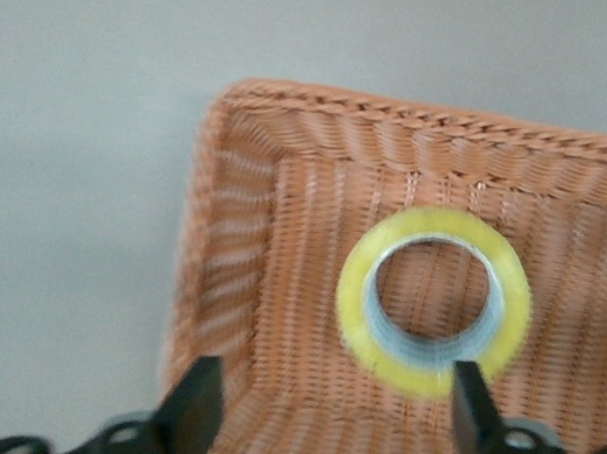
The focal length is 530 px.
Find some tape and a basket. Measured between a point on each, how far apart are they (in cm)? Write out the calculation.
Tape: pixel (356, 308), depth ~ 31.1 cm
Basket: pixel (202, 207), depth ~ 31.7 cm
Difference in the image plane ~ 11.0 cm
Depth difference = 31.7 - 31.1 = 0.6 cm
Distance = sqrt(difference in the image plane**2 + depth difference**2) = sqrt(11.0**2 + 0.6**2) = 11.0 cm
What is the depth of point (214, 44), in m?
0.375
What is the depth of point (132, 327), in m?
0.390
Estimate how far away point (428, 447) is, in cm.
35.2
